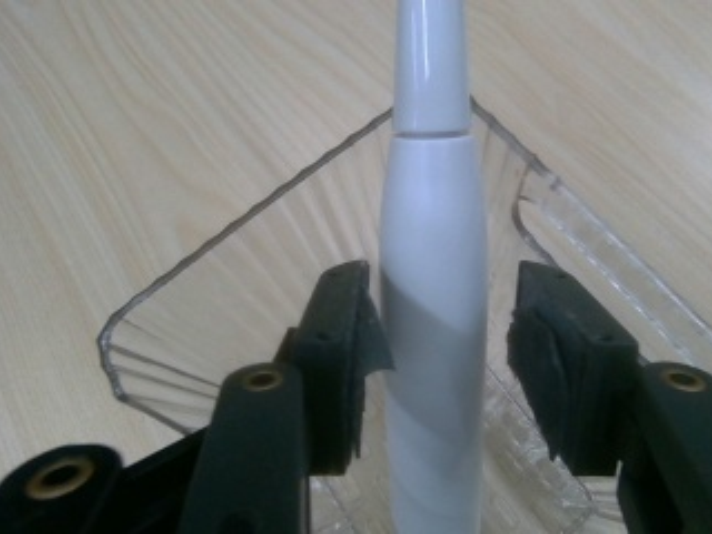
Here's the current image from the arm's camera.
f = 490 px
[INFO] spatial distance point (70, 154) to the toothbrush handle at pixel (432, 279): 0.258 metres.
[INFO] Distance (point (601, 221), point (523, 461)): 0.108 metres.
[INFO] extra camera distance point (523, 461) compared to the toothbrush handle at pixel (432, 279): 0.093 metres.
